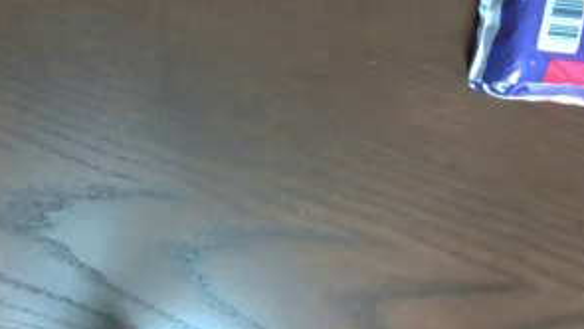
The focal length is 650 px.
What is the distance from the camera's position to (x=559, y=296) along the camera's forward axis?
15.92 inches

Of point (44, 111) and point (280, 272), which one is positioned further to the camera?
point (280, 272)

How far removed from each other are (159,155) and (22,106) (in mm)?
77

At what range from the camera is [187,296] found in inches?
14.46

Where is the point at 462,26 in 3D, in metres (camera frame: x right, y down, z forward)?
(0.091, -0.074, 0.366)

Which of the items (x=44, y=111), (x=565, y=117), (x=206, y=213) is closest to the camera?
(x=44, y=111)

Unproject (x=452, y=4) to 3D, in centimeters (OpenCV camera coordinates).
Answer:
(8.5, -8.4, 36.3)

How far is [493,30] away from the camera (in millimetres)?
348

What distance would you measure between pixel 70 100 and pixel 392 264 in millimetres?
206

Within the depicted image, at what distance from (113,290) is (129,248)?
27mm

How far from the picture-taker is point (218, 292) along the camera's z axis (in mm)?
370

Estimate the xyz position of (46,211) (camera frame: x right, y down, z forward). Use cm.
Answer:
(-13.7, 2.6, 34.7)

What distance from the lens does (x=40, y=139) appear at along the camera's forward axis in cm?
34.1

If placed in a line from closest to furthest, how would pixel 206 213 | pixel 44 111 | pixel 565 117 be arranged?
pixel 44 111, pixel 206 213, pixel 565 117

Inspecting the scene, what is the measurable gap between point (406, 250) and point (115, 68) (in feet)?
0.64

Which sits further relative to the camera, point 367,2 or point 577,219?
point 577,219

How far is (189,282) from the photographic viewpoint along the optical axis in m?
0.37

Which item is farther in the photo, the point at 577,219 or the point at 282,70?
the point at 577,219

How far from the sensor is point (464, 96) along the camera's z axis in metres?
0.37

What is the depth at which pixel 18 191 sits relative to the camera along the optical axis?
13.52 inches

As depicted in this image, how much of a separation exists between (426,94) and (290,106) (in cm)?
7.6

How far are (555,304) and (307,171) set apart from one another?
0.587 feet

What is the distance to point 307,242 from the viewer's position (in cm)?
37.3
